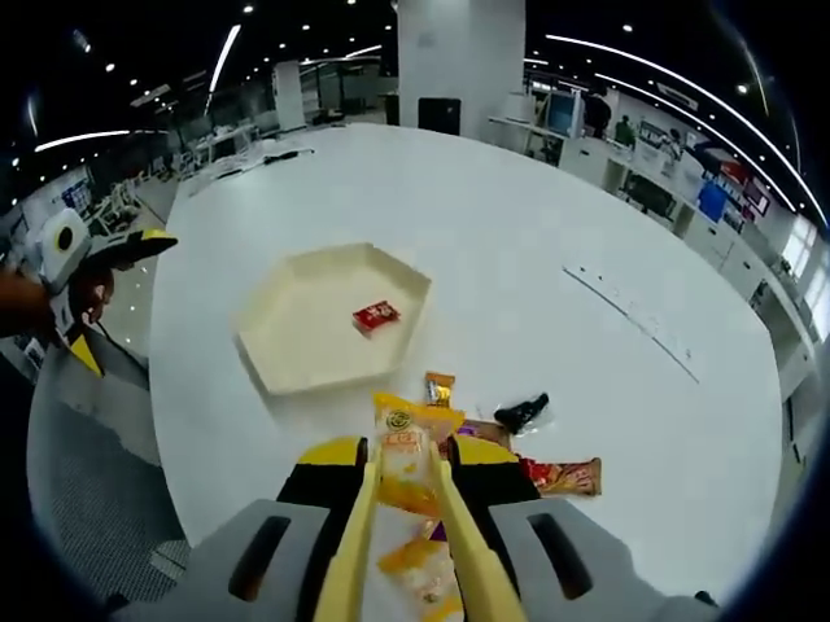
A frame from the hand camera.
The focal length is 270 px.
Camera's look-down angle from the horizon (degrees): 47
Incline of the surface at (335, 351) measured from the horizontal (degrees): 1
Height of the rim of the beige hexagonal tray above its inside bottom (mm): 26
